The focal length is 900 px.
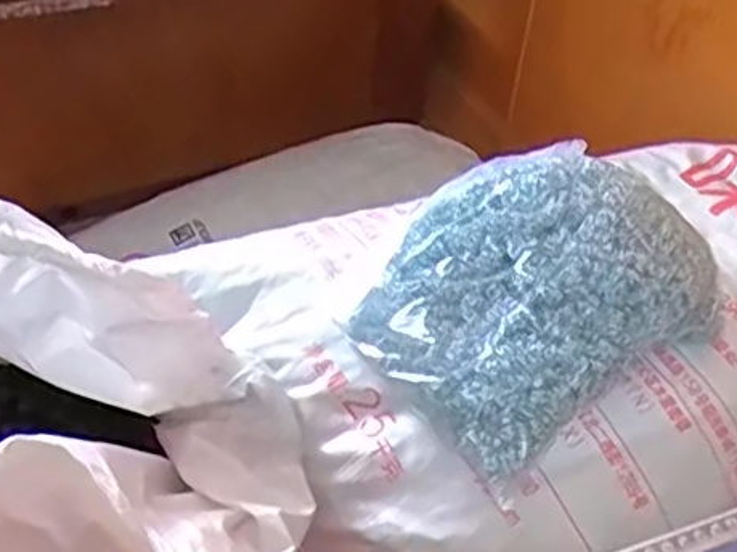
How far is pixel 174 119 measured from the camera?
3.469 feet

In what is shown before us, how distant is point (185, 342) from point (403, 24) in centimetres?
71.8

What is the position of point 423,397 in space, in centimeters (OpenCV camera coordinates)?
(3.3, 7.2, 53.6)

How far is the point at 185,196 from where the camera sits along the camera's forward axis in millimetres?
990

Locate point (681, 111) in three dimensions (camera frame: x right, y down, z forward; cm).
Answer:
(33.3, -17.5, 95.5)

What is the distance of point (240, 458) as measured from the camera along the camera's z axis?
0.572m

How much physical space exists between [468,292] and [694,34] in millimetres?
500

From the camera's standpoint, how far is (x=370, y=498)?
0.542 meters

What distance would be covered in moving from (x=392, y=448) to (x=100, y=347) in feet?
0.674

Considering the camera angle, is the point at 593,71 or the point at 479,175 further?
the point at 593,71

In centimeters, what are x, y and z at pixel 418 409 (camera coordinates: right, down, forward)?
(3.1, 8.2, 55.1)

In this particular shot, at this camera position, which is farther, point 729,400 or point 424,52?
point 424,52

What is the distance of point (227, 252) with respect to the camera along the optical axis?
0.658 metres

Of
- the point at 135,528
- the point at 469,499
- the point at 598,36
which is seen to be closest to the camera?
the point at 135,528

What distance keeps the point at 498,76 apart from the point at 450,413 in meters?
0.796

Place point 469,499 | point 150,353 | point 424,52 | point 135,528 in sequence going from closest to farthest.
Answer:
point 135,528, point 469,499, point 150,353, point 424,52

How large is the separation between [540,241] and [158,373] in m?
0.264

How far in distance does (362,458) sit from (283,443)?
53 mm

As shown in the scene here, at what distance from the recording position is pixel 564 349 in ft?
1.728

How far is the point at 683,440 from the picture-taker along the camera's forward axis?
577mm

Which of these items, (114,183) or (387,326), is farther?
(114,183)

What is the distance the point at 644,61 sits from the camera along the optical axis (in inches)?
38.58

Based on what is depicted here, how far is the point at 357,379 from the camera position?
1.874ft
